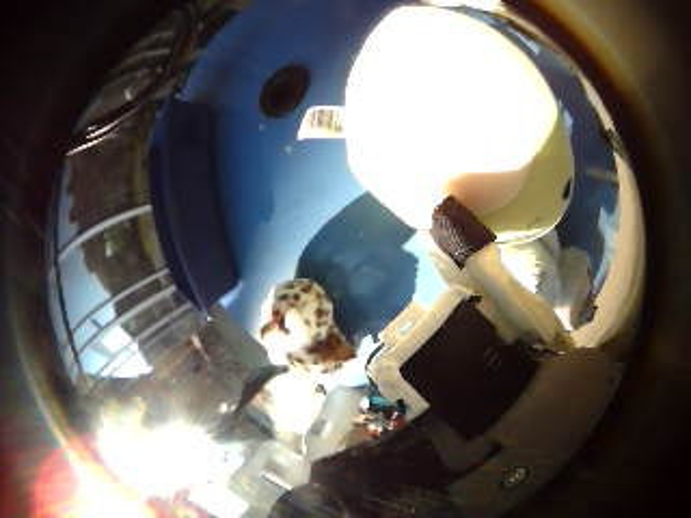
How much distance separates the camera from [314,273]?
21.1cm

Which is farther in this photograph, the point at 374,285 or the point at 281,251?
the point at 281,251

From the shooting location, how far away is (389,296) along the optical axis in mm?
182

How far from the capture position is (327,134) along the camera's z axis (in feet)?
0.348

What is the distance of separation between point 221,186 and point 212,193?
19 mm

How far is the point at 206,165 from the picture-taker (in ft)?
0.647

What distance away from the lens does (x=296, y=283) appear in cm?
19.1

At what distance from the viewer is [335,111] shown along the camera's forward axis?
9.5 centimetres

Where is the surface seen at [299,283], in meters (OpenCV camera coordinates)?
(-0.055, 0.035, 0.191)

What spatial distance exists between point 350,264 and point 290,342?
0.363 feet

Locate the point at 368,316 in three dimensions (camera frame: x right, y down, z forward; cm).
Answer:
(3.0, 8.0, 20.5)

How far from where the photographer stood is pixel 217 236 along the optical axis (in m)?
0.240

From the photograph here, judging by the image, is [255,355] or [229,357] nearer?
[255,355]

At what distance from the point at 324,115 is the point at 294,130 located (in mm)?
71

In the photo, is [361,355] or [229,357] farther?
[229,357]

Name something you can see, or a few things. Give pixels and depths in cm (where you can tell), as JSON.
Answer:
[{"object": "big pale yellow-green plush toy", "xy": [454, 119]}, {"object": "dark blue container", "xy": [193, 206]}, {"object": "white label", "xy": [320, 121], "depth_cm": 10.0}]

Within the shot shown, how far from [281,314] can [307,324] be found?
0.031 metres

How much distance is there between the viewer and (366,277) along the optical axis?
184mm
